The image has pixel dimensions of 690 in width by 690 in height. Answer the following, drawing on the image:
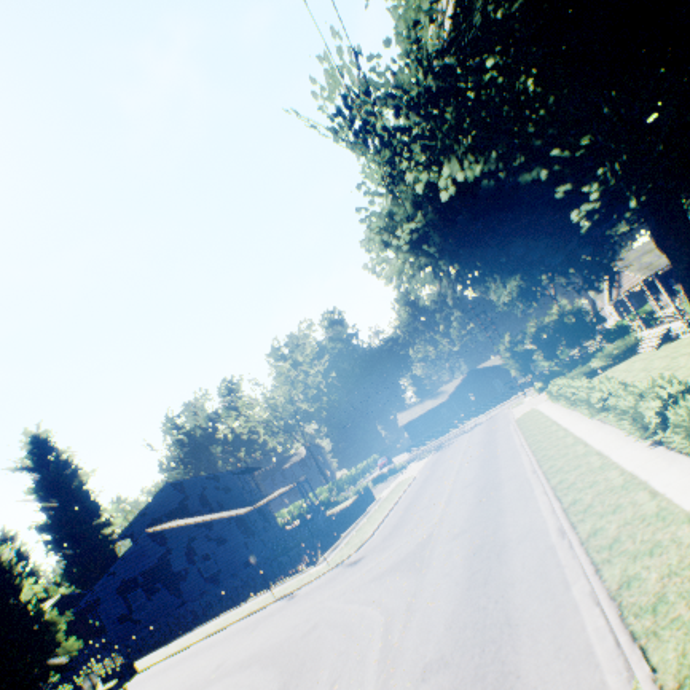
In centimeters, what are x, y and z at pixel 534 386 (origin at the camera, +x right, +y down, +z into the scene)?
(1969, 453, 5194)

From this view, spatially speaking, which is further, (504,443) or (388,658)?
(504,443)

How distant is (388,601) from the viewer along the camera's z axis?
13472 mm

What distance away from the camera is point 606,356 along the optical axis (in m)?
38.9

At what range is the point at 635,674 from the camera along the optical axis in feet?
18.7

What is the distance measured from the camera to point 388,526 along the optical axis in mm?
25278

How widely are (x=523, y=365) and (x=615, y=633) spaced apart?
48.6m

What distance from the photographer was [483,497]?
19.5 m

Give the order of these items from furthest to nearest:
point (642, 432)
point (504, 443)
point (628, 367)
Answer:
point (628, 367)
point (504, 443)
point (642, 432)

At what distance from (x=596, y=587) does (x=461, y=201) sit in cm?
1657

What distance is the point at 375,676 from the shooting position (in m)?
9.41

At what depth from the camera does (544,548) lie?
11062 mm

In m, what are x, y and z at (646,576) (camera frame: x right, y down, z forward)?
(4.70, 3.61, 7.44)

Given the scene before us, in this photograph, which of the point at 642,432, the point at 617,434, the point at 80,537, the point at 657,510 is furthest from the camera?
the point at 80,537

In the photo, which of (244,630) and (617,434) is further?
(244,630)

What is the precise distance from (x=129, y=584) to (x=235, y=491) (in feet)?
41.0

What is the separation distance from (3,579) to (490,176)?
36.2 m

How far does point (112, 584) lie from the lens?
109 ft

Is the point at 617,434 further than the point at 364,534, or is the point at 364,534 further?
the point at 364,534

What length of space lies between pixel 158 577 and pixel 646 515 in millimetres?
32682

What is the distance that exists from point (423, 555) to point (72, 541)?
54.6 m

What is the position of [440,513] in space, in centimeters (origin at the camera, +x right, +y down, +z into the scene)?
(411, 729, 2099)

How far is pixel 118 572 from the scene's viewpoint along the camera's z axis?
110 ft
